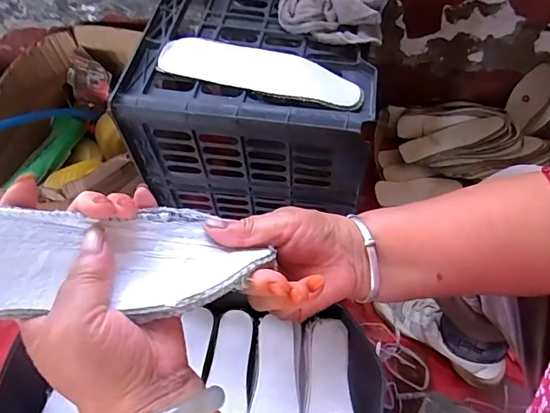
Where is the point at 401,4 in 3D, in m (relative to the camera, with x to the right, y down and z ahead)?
(0.234, -0.371, 0.802)

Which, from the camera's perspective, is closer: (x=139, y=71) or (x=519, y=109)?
(x=139, y=71)

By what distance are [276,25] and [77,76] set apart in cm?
54.0

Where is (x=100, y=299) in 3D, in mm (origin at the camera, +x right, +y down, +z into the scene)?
(-89, 47, 241)

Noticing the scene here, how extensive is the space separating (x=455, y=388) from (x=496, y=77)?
0.633 meters

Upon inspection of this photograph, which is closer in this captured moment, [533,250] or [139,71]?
[533,250]

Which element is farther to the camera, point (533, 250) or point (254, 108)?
point (254, 108)

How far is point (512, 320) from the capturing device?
44.3 centimetres

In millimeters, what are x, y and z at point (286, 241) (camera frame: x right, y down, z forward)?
(9, 23, 307)

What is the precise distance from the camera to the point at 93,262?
252 millimetres

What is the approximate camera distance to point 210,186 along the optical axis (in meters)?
0.584

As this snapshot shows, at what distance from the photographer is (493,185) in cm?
34.3

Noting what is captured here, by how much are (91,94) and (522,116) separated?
909mm

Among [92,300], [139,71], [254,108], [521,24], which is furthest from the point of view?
[521,24]

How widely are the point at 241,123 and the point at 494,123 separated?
0.669m

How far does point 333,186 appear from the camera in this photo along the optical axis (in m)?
0.546

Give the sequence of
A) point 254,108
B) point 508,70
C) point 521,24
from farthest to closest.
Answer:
point 508,70
point 521,24
point 254,108

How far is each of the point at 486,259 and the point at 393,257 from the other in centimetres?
6.6

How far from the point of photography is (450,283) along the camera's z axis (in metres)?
0.325

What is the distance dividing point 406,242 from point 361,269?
0.125ft

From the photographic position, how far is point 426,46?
87.8cm

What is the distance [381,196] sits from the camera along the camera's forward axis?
876 millimetres

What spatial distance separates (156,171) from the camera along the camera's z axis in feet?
1.873
